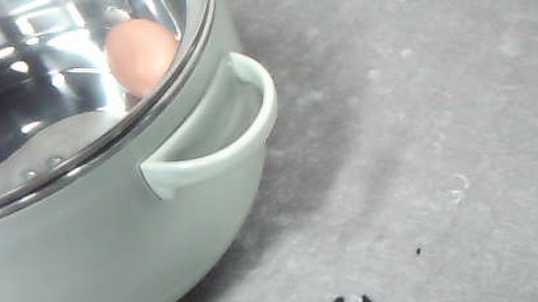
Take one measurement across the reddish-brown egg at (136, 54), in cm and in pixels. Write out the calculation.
Physical span ≈ 4.2 cm
Endpoints: (119, 81), (157, 23)
Span in pixels = √((157 - 119)² + (81 - 23)²) = 69 px
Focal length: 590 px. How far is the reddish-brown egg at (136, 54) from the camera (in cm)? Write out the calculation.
Depth = focal length · physical span / span in pixels = 590 · 4.2 / 69 = 35.9 cm
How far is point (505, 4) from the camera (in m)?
0.456
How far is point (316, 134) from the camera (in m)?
0.398
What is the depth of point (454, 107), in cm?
40.3
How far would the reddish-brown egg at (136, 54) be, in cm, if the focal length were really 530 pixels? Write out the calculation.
Depth = focal length · physical span / span in pixels = 530 · 4.2 / 69 = 32.3 cm
